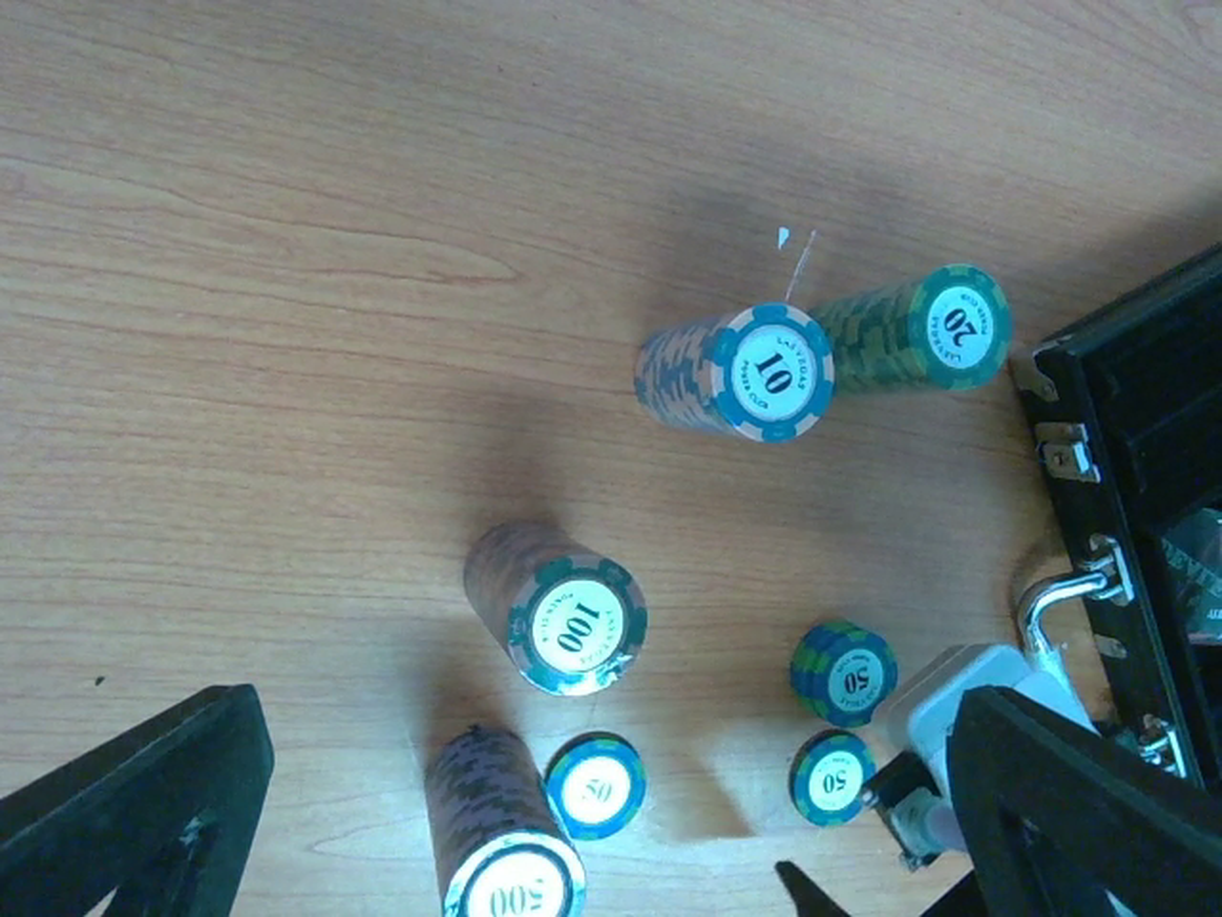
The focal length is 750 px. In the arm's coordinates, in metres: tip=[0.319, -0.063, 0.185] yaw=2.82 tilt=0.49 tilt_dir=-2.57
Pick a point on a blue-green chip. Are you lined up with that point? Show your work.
Blue-green chip: at (596, 774)
Going straight down, the gripper lands at: (451, 535)
Gap right in the picture ≈ 0.052 m
Gap up in the picture ≈ -0.091 m
Picture right, in the arm's axes = (cos(yaw), sin(yaw)) = (cos(2.82), sin(2.82)) = (-0.949, 0.316)
Picture up, in the arm's axes = (-sin(yaw), cos(yaw)) = (-0.316, -0.949)
Move = gap right × picture right + gap up × picture up = 0.052 × (-0.949, 0.316) + (-0.091) × (-0.316, -0.949) = (-0.021, 0.103) m
Goal = tip + move = (0.319, -0.063) + (-0.021, 0.103) = (0.298, 0.040) m
Distance to move = √((-0.021)² + 0.103²) = 0.105 m
Lined up (within 0.02 m)? 0.105 ≥ 0.02, so no
